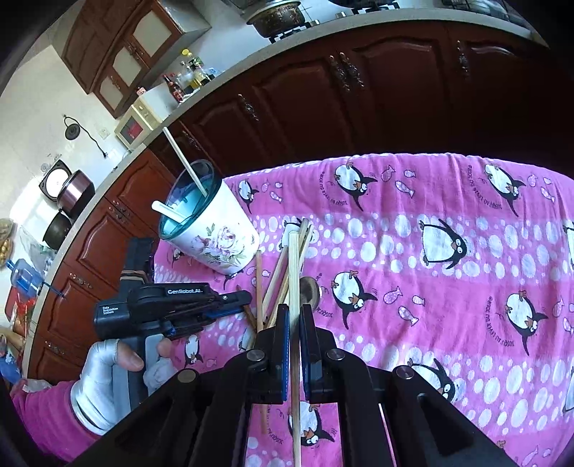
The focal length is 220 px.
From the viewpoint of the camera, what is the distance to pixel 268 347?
0.283 ft

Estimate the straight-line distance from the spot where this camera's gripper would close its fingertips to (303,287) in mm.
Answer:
126

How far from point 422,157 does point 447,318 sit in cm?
17.7

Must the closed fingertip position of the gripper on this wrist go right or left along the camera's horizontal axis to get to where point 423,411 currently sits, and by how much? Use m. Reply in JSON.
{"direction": "right", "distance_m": 0.043}

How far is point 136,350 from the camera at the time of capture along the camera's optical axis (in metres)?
0.158

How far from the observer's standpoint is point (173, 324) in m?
0.185

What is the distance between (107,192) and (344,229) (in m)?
1.285

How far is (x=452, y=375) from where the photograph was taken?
12.6cm

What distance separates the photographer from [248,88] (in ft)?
2.232

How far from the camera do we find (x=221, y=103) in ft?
2.500

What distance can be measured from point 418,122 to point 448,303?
2.479 ft

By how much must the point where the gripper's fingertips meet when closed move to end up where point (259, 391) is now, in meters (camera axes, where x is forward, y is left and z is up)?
(-0.063, 0.011, -0.011)

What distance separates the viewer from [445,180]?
0.608 ft

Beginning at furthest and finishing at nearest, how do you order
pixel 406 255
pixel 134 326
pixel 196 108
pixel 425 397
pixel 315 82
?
pixel 196 108 > pixel 315 82 > pixel 406 255 > pixel 134 326 > pixel 425 397

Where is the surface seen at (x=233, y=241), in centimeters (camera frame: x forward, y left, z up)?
(29.1, 7.6, 1.8)

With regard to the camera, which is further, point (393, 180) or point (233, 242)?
point (233, 242)

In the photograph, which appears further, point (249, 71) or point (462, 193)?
point (249, 71)

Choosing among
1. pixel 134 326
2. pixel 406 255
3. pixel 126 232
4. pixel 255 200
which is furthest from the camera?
pixel 126 232

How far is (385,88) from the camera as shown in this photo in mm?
542

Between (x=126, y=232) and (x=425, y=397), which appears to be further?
(x=126, y=232)

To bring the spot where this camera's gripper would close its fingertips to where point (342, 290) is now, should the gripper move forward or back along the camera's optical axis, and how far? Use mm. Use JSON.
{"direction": "forward", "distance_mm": 101}

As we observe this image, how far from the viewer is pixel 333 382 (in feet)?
0.229

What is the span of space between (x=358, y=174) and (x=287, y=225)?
0.126 m

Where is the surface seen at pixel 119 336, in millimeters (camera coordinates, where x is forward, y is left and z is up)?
(150, 157, -76)

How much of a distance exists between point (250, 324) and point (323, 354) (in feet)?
0.638

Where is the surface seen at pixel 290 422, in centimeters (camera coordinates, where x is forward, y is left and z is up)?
(16.7, -0.1, -16.0)

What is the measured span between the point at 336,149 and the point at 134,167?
3.749 feet
